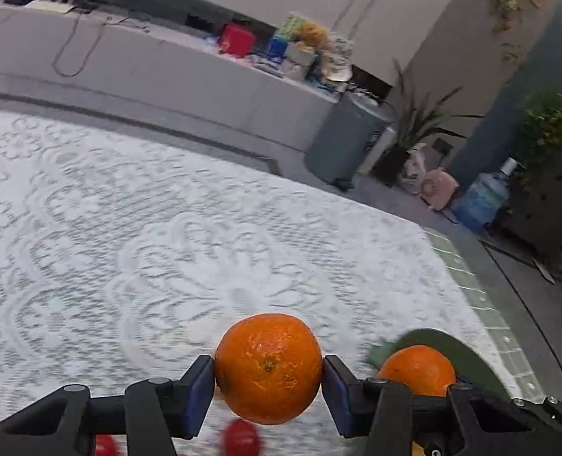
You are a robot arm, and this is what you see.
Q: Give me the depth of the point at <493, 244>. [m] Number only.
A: 2.581
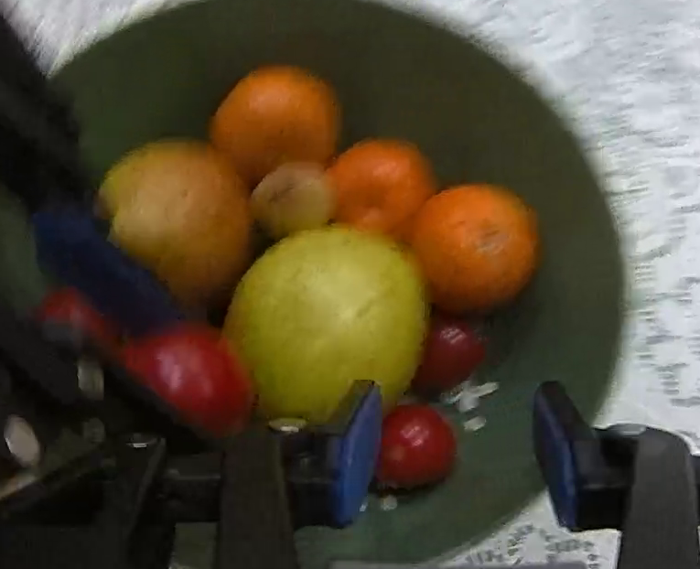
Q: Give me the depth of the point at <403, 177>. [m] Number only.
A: 0.245
